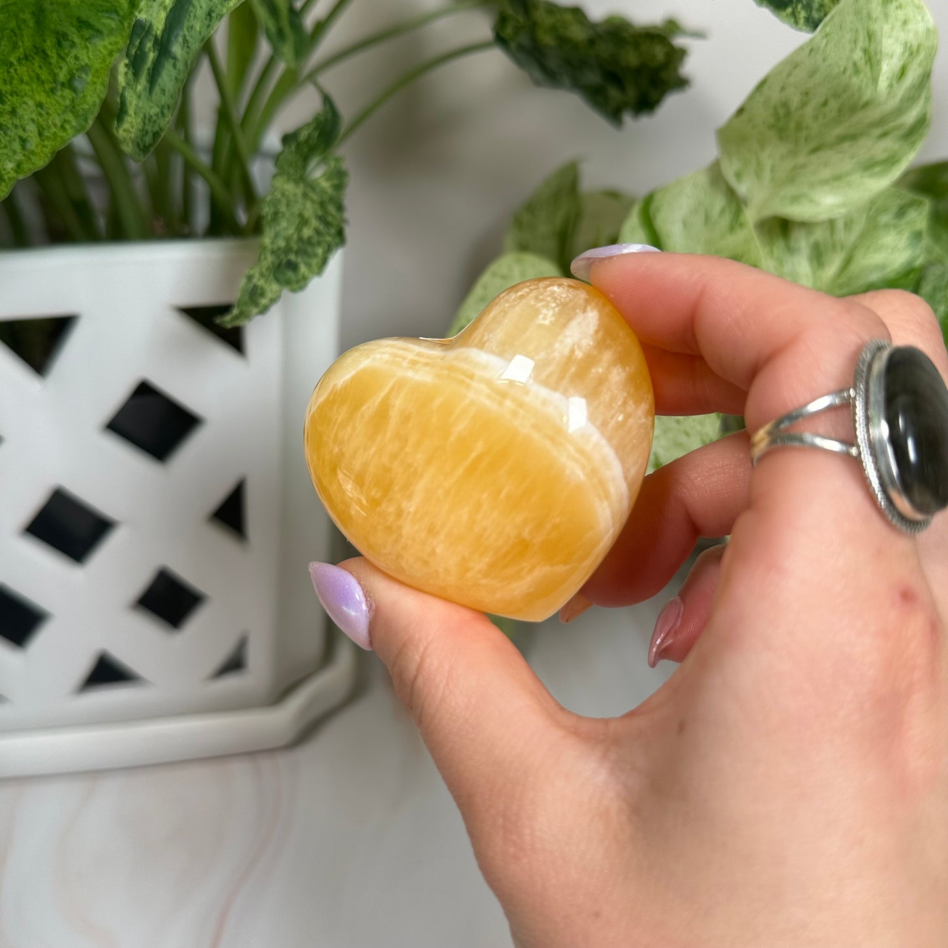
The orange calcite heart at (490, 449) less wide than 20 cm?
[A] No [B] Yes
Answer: [B]
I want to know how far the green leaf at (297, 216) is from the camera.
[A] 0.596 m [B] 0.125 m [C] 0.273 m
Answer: [C]
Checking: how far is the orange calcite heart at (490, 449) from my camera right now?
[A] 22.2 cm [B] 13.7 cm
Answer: [A]
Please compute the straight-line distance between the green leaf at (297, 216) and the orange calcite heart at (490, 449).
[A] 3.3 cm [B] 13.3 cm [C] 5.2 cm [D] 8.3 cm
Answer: [D]
